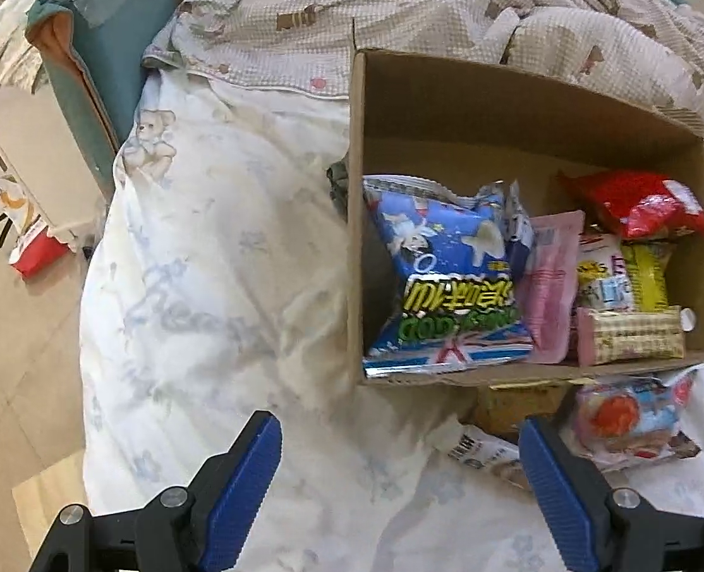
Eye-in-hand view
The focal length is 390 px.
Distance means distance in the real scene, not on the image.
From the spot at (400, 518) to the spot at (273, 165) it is 33 cm.
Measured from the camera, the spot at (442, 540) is 20 cm away.
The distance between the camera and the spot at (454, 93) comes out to 23 cm.
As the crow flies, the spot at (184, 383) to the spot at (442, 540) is 20 cm.
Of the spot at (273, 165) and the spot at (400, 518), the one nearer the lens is the spot at (400, 518).
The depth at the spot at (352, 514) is 21 cm.
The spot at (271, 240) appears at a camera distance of 32 cm.
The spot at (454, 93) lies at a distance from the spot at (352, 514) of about 28 cm.
